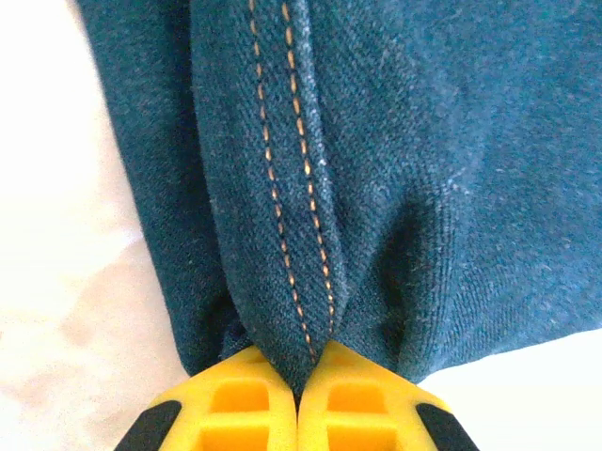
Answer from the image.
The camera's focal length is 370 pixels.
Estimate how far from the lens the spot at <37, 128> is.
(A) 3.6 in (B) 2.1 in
A
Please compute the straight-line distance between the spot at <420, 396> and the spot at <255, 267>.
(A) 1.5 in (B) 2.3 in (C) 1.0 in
A
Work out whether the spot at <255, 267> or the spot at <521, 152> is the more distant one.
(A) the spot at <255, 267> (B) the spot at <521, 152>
B
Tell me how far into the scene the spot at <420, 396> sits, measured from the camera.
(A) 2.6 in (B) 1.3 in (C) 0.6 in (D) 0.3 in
A
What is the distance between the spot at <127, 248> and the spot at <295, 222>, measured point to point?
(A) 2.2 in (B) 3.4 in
A
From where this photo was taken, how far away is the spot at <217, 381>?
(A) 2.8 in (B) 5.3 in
A
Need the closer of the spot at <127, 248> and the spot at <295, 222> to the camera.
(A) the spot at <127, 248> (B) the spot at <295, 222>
B
